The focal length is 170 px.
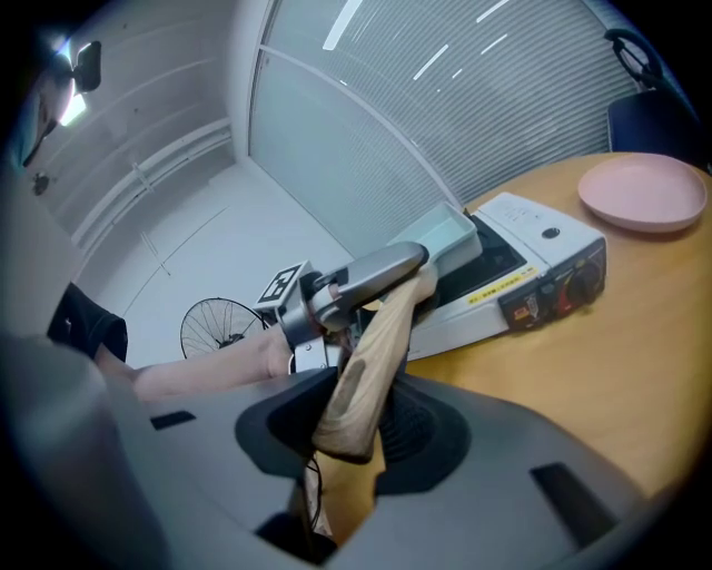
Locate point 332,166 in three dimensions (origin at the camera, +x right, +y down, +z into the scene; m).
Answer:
(-0.170, -0.806, 1.016)

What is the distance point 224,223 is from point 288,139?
990 mm

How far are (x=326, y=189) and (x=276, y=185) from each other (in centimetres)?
65.8

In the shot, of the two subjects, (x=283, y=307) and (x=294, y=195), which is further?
(x=294, y=195)

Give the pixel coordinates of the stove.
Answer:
(534, 251)

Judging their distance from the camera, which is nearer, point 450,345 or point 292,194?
point 450,345

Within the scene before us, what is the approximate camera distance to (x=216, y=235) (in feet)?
4.259

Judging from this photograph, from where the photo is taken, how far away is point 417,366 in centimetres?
24.4

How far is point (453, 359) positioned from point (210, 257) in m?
1.838

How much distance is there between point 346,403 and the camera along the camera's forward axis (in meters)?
0.082

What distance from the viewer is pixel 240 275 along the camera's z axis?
1.317 m

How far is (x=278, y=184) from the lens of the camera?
1451 mm

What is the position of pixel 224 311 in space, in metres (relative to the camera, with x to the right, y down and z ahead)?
(-0.879, 0.184, 0.940)

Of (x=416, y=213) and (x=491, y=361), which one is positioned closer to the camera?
(x=491, y=361)

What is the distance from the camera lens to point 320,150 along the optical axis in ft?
3.130

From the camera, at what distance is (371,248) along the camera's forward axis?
144.7 cm

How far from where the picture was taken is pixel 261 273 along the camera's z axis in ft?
4.532

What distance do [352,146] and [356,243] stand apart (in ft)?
2.635
